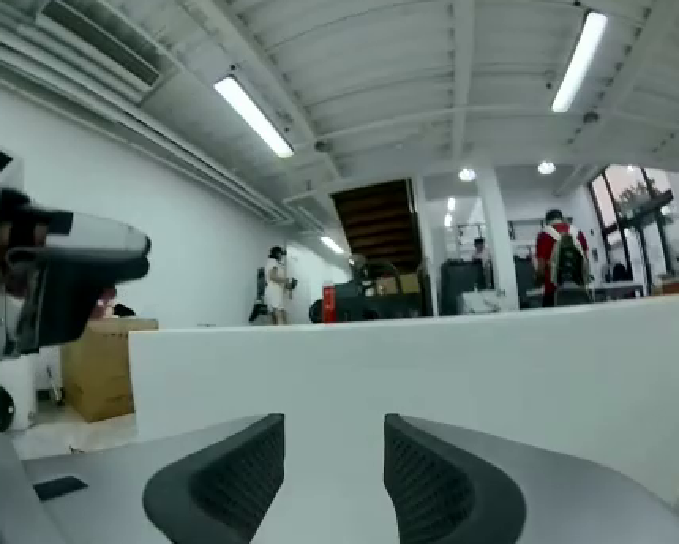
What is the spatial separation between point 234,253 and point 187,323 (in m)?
1.232

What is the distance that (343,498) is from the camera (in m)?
0.293

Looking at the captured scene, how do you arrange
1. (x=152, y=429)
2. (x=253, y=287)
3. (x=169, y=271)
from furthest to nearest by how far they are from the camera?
(x=253, y=287), (x=169, y=271), (x=152, y=429)

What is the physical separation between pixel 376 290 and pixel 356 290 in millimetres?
336

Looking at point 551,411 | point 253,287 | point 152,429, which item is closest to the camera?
point 551,411

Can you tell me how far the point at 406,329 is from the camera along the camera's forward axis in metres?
0.309

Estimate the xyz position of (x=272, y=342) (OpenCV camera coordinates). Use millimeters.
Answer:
(-110, 114, 372)

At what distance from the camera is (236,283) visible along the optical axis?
10.862 ft

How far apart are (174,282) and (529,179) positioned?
4.728 metres

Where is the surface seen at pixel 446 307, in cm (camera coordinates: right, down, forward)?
(131.1, 42.1, 277.7)

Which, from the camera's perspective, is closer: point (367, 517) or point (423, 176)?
point (367, 517)

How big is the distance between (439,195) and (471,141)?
82.4 cm

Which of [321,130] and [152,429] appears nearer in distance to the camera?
[152,429]

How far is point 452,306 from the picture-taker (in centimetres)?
270.8

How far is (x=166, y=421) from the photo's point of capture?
0.438 meters

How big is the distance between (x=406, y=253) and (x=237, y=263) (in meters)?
2.867

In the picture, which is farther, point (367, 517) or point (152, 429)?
point (152, 429)

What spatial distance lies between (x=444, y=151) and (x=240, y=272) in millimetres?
3327

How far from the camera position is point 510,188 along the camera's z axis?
2913mm

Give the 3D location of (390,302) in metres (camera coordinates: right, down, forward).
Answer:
(0.529, 0.314, 2.420)

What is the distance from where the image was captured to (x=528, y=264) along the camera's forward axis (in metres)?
2.575

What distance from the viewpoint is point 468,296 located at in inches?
85.64

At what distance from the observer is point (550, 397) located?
0.758 ft
